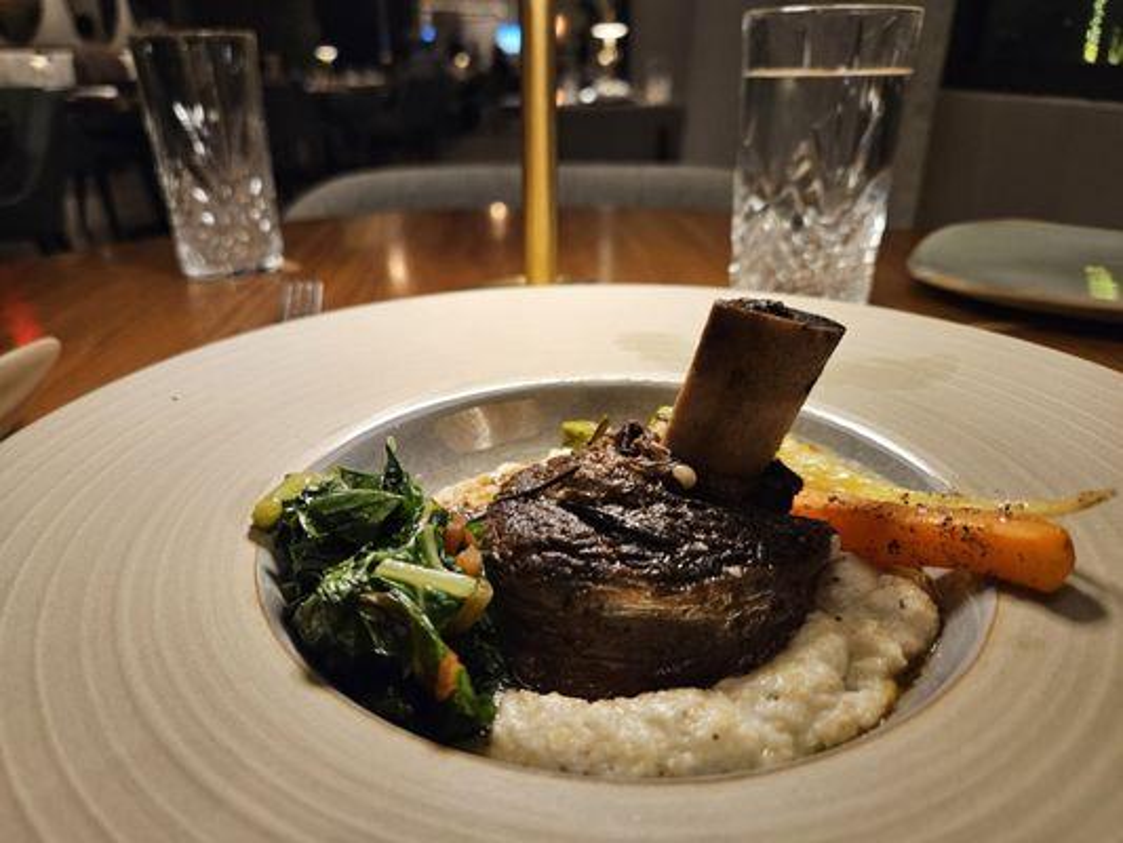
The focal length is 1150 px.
- physical length of the drinking glass with water at pixel (x=211, y=148) (centimeters): 14.1
- the drinking glass with water at pixel (x=211, y=148) - width (centimeters): 6.3
- depth to the drinking glass with water at pixel (x=211, y=148) (centimeters): 66.3
